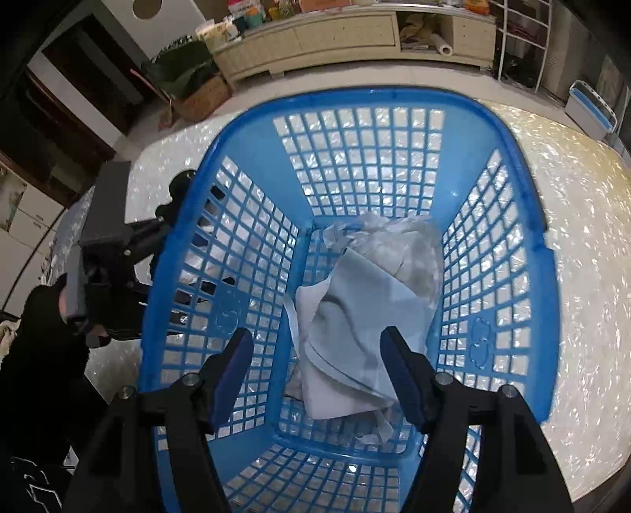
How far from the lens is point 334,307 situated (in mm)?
144

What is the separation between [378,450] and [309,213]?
21.6 cm

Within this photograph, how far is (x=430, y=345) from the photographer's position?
164 millimetres

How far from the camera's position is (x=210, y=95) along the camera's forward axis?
1129mm

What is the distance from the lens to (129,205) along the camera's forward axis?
1.252 feet

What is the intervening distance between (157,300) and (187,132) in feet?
1.541

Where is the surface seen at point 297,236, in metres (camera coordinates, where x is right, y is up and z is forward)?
(-0.018, 0.029, 0.225)

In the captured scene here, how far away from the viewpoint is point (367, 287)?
0.143 metres

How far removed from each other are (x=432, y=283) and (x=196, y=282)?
0.159 m

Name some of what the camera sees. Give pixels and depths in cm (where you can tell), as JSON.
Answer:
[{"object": "low cream cabinet", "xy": [343, 35]}, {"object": "open basket", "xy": [355, 103], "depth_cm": 11.5}, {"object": "crumpled pale blue-grey cloth", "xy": [355, 315], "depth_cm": 14.0}, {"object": "dark glove", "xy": [47, 315]}]

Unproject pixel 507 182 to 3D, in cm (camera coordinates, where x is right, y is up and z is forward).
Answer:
(8.5, 3.8, 7.8)

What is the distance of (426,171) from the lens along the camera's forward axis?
0.148 meters

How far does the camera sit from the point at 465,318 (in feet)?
0.407

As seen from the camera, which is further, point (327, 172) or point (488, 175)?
point (327, 172)

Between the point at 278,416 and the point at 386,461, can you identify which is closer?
the point at 386,461

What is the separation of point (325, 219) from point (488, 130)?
0.162 m

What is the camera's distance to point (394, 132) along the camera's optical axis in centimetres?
12.8
